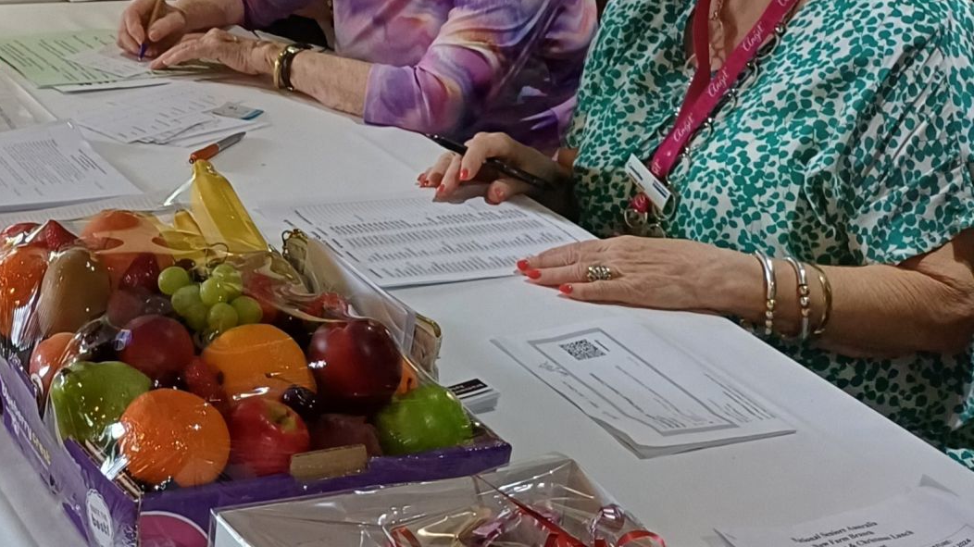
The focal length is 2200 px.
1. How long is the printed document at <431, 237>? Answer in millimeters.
About 280 mm
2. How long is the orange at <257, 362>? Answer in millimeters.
About 71 mm
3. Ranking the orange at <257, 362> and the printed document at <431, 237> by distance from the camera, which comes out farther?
The printed document
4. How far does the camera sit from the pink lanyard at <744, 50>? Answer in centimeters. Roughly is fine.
About 201 cm
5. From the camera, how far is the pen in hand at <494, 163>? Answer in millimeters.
About 2016 mm
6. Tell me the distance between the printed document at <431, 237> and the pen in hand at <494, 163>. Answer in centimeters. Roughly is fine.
About 16 cm
